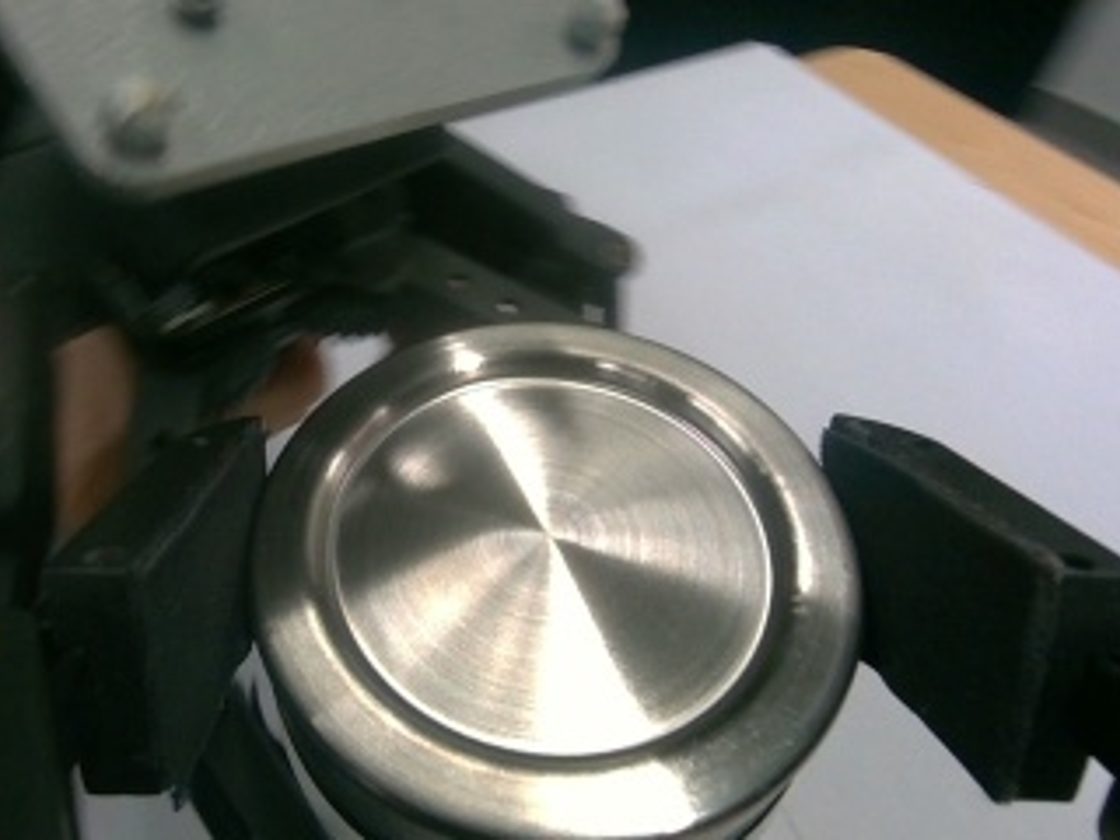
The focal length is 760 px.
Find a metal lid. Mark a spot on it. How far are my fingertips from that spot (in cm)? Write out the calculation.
Where the fingertips would meet: pixel (534, 463), depth ~ 11.2 cm
Metal lid: pixel (554, 586), depth ~ 7.7 cm
Forward = object depth - fingertip depth = 7.7 - 11.2 = -3.5 cm
Right of the fingertips ~ -0.1 cm
Down from the fingertips ~ 1.0 cm
Distance = sqrt(forward**2 + right**2 + down**2) = sqrt((-3.5)**2 + (-0.1)**2 + 1.0**2) = 3.6 cm
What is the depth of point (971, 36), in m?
1.33
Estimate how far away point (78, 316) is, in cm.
11.9
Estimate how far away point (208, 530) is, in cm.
7.4
